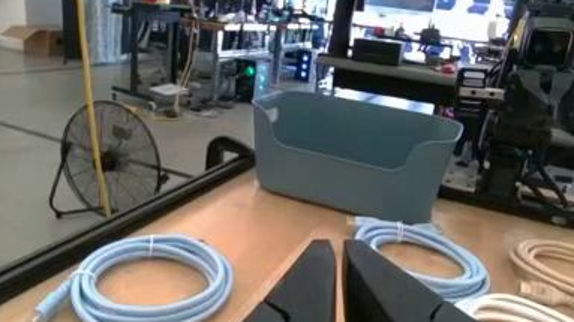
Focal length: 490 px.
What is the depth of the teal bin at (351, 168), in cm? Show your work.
Actual span ≈ 24.0 cm
Opposite edges: (255, 138), (442, 174)
Apparent span = √((442 − 255)² + (174 − 138)²) = 190 px
Depth = focal length × actual span / apparent span = 490 × 24.0 / 190 = 61.9 cm
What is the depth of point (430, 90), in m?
1.03
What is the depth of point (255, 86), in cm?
516.4
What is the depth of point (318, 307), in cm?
7.2
